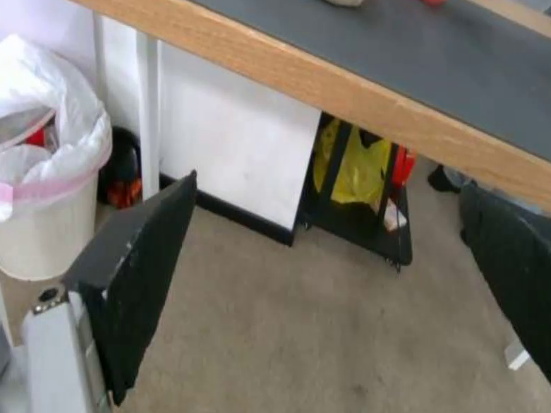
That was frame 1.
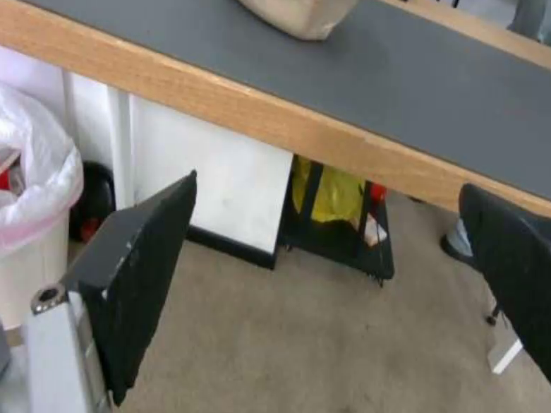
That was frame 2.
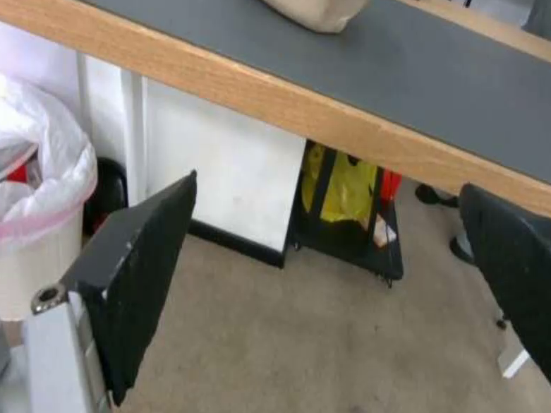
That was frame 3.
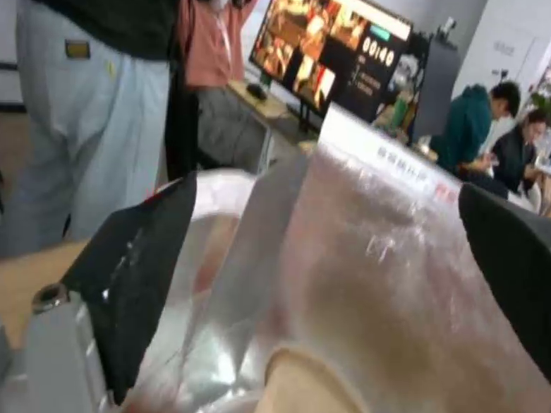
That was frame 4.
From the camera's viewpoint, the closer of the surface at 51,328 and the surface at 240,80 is the surface at 51,328.
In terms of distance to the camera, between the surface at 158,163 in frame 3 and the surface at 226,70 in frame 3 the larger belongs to the surface at 158,163 in frame 3.
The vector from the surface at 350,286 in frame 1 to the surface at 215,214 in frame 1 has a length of 51 centimetres.
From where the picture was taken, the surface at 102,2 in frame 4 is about 76 centimetres away.
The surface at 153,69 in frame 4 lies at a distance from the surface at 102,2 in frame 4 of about 16 centimetres.
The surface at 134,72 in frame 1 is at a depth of 104 centimetres.
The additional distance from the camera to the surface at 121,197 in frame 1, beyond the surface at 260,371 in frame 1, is 21 centimetres.
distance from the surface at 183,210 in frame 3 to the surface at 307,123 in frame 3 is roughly 12 centimetres
